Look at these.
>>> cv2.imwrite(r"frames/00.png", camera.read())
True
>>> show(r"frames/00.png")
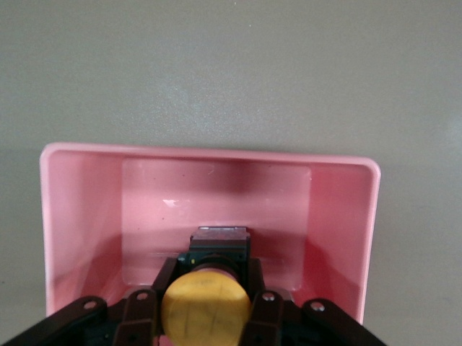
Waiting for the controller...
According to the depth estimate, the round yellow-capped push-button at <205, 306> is 11.4 centimetres from the camera.
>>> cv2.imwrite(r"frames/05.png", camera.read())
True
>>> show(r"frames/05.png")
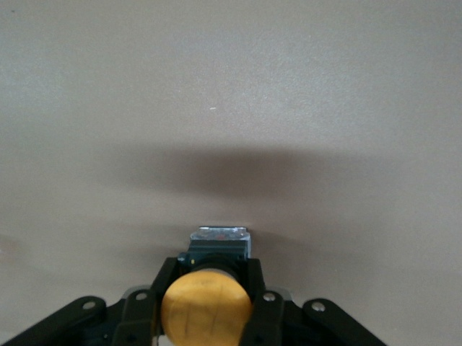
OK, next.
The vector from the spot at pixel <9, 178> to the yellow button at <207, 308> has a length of 17.7 centimetres.
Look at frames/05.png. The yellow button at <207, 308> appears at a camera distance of 11.3 centimetres.
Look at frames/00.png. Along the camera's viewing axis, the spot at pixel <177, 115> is 18.1 centimetres out.
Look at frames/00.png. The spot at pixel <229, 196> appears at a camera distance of 18.8 centimetres.
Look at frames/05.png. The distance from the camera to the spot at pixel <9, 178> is 19.5 centimetres.
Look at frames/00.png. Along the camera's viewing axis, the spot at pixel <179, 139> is 18.3 centimetres out.
